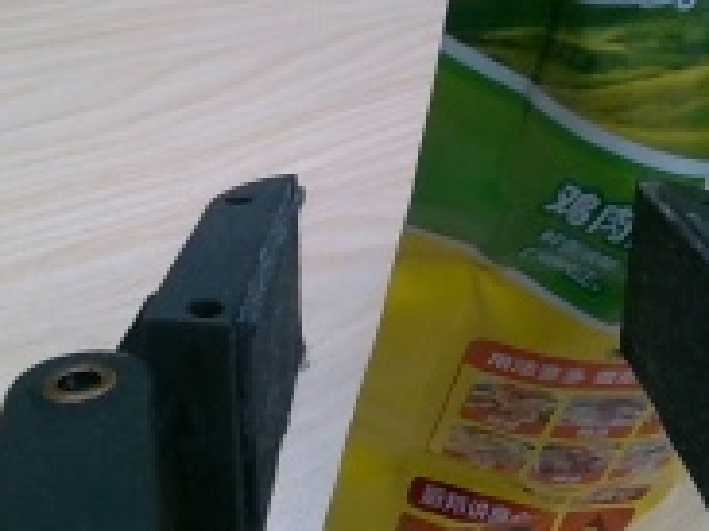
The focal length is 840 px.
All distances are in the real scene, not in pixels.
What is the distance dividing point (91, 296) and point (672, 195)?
0.633 ft

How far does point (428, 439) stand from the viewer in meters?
0.148

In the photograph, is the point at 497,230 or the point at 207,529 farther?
the point at 497,230

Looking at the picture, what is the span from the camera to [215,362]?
75 millimetres

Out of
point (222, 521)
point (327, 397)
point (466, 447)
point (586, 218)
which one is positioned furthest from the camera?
point (327, 397)

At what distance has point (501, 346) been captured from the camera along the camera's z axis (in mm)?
128

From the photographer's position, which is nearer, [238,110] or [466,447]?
[466,447]

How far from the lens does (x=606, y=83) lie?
0.096m

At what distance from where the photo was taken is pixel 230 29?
1.224 feet

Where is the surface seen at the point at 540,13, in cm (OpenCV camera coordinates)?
(2.1, -2.8, 9.1)

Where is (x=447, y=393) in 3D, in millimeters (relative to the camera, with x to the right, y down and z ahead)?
(15, 21, 138)

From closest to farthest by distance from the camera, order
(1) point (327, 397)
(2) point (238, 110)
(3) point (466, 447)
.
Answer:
(3) point (466, 447)
(1) point (327, 397)
(2) point (238, 110)

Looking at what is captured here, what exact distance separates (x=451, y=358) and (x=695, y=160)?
50 mm

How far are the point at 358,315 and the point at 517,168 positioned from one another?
0.535 feet

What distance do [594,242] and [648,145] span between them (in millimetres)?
15

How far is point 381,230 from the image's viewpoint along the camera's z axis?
0.293 meters

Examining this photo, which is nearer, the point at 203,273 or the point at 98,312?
the point at 203,273

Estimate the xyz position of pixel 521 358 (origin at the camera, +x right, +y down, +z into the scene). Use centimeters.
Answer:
(2.6, 1.4, 12.8)

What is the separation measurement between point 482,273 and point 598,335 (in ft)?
0.063

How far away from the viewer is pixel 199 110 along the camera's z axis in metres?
0.326

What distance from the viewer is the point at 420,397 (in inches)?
5.57

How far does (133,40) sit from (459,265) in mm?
271

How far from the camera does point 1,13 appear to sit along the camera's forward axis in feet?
1.155
